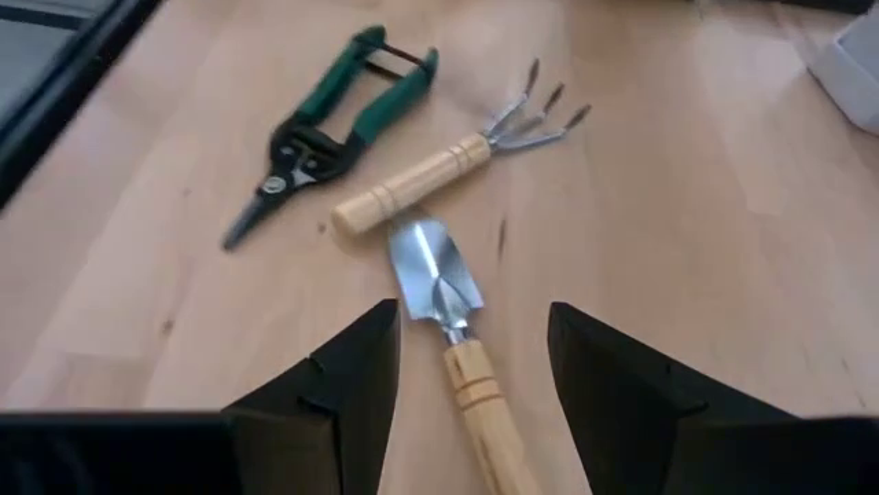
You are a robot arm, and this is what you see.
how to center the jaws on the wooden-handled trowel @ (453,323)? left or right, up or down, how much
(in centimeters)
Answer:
0.3 centimeters left, then 4.0 centimeters down
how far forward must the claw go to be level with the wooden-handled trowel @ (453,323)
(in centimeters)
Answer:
6.7 centimeters
